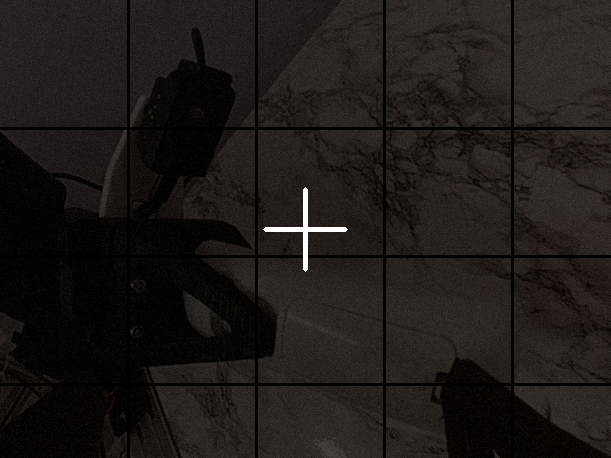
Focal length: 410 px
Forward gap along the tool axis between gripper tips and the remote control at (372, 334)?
approx. 2.1 centimetres
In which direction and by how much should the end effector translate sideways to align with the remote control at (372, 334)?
right by 2.9 centimetres
